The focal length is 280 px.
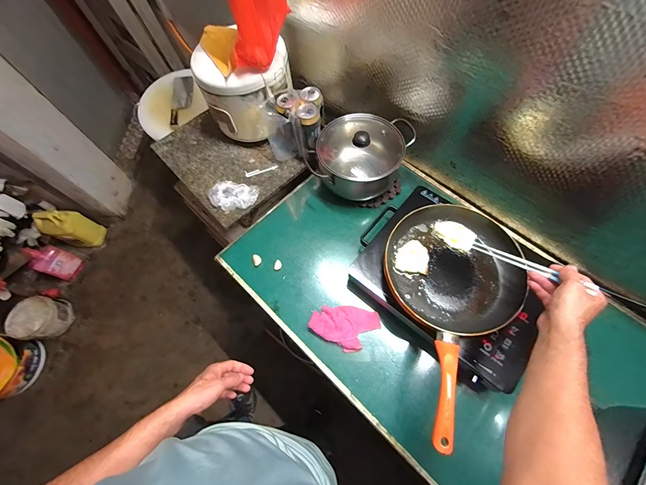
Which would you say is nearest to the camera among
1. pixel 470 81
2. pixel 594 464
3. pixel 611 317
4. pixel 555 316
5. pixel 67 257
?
pixel 594 464

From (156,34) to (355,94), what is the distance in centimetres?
126.2

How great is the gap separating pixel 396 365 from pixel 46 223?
6.347 feet

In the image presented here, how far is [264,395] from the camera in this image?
4.503 feet

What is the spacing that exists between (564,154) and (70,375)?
2.18 meters

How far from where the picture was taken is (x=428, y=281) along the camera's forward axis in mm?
618

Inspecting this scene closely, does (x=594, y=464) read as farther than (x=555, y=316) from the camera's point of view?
No

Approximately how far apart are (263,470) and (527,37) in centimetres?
74.3

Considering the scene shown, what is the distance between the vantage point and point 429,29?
55.8cm

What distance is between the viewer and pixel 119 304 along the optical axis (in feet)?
5.07

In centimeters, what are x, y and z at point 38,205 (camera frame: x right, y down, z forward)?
(-160.7, -20.7, 158.1)

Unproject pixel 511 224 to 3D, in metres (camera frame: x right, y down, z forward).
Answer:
(0.510, -0.048, 0.759)

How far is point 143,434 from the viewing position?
0.43 m

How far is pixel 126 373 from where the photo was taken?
142.5 centimetres

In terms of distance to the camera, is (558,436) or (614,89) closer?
(558,436)

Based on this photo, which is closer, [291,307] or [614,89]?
[614,89]

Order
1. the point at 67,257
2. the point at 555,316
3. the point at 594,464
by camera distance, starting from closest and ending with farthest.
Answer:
the point at 594,464 → the point at 555,316 → the point at 67,257

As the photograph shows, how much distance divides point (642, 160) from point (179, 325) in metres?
1.75

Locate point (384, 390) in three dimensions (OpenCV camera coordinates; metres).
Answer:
(0.132, 0.321, 0.606)

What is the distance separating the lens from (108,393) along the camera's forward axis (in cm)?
140.6

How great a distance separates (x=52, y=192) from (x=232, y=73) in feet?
4.42

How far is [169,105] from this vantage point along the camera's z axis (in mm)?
1220

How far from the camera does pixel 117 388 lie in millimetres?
1404
